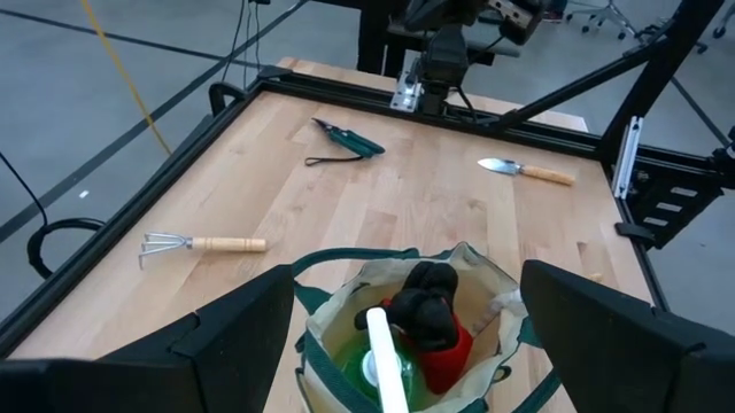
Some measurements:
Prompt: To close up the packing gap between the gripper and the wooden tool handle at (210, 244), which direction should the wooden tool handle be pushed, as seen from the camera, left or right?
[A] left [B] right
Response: B

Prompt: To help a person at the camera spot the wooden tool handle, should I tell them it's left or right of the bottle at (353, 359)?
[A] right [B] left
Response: B

